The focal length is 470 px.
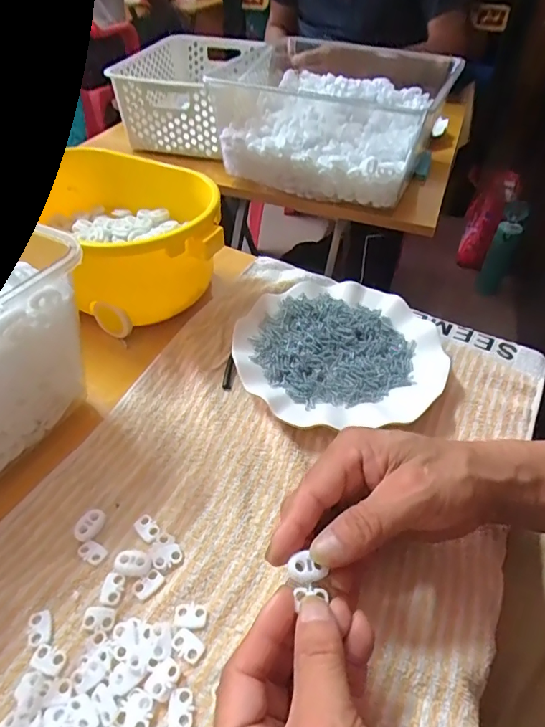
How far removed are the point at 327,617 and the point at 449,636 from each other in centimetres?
10.1

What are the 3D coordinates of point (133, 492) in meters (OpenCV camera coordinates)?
(-0.098, 0.091, 0.333)

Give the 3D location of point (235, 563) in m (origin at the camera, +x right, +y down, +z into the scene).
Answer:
(-0.024, 0.128, 0.301)

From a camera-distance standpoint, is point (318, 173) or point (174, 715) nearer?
point (174, 715)

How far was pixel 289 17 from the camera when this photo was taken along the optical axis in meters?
1.14

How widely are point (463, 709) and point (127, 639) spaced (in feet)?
0.61

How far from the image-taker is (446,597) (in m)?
0.29

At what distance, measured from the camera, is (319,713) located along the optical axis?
184 mm

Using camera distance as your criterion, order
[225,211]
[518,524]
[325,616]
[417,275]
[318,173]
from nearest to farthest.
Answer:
[325,616] → [518,524] → [318,173] → [225,211] → [417,275]

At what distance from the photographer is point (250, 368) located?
396 mm

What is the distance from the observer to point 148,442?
1.188 feet

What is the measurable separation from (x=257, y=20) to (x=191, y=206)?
1.32 m

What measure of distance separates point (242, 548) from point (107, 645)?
93 mm

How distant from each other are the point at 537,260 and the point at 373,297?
122.5cm

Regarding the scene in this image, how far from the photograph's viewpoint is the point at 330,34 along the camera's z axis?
1134mm

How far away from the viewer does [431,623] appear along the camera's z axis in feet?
0.92

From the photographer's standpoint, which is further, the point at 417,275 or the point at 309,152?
the point at 417,275

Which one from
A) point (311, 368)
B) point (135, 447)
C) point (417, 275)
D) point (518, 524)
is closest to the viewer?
point (518, 524)

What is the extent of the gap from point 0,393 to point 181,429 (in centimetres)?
13.0

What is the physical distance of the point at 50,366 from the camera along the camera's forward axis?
1.082ft

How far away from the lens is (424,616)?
28.3 cm

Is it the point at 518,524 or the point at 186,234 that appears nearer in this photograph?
the point at 518,524

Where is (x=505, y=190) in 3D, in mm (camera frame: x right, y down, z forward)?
(698, -520, 1418)
